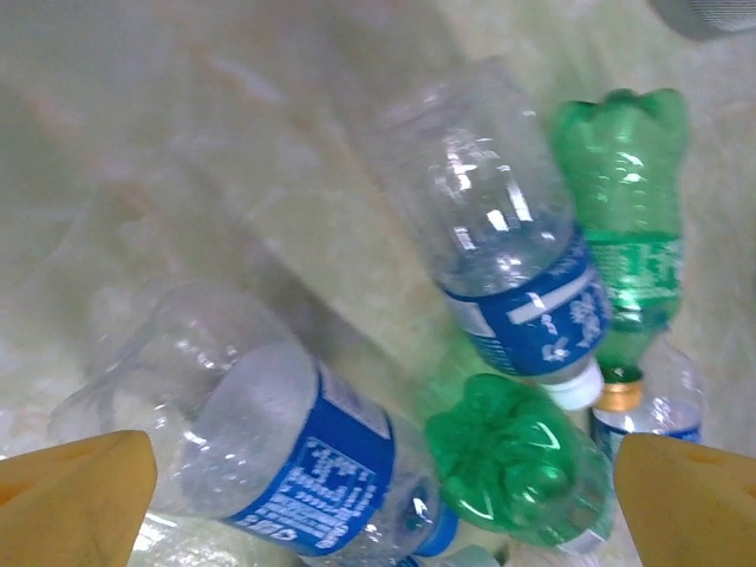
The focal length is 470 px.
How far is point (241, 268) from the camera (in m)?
0.172
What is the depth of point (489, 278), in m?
0.174
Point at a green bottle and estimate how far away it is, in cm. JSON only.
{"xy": [620, 147], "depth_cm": 20.9}
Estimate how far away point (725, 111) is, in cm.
35.2
